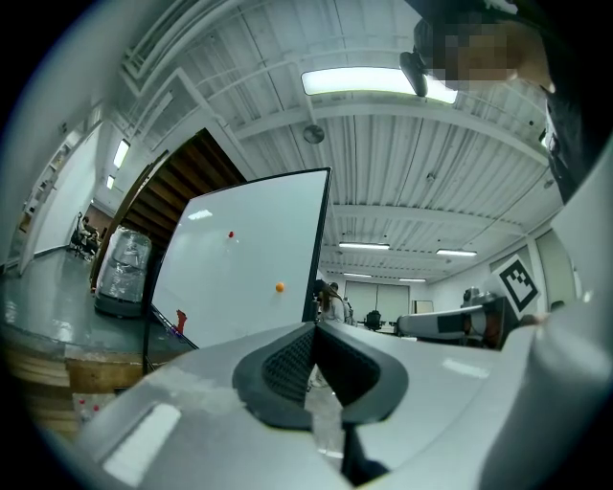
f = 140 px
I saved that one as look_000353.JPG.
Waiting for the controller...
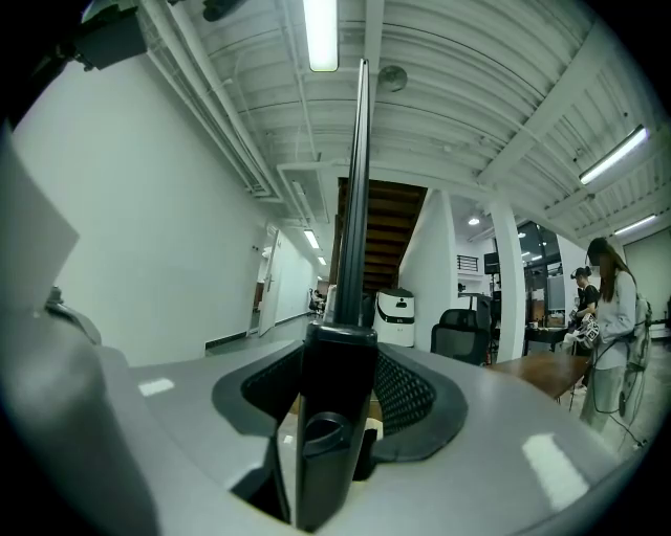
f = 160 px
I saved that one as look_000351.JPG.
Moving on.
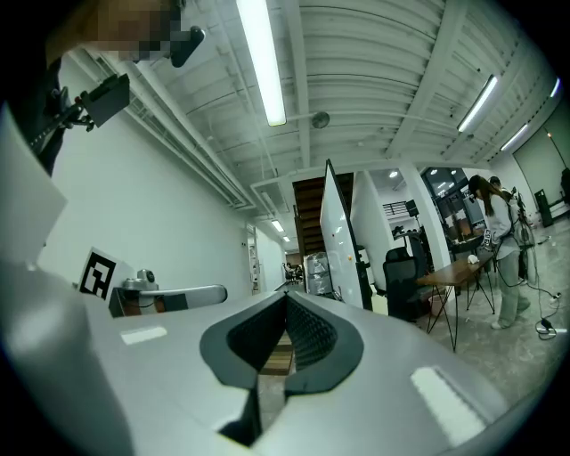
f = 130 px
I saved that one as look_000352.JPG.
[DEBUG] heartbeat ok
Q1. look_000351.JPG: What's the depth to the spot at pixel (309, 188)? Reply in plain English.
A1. That's 2.39 metres.

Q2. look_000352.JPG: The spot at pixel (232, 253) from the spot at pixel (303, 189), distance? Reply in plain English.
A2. roughly 1.92 metres

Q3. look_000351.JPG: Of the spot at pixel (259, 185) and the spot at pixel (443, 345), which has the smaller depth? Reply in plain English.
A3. The spot at pixel (443, 345), it seems.

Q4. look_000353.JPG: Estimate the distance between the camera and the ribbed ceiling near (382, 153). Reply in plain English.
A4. Somewhere near 1.48 metres.

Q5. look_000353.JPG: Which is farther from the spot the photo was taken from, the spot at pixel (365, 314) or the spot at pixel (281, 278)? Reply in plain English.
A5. The farther one is the spot at pixel (365, 314).

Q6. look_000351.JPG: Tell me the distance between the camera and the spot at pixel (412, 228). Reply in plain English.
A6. Maybe 2.40 metres.

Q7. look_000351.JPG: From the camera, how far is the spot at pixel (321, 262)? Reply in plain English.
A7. The depth is 4.53 metres.

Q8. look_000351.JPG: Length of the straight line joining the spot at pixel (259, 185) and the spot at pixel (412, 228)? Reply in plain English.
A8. They're about 2.47 metres apart.

